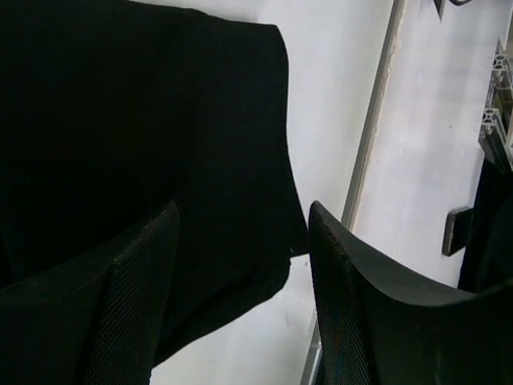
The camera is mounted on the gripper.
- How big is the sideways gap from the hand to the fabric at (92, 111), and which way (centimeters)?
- Left: 6.0 cm
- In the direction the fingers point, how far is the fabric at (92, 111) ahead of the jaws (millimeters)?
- 37 mm
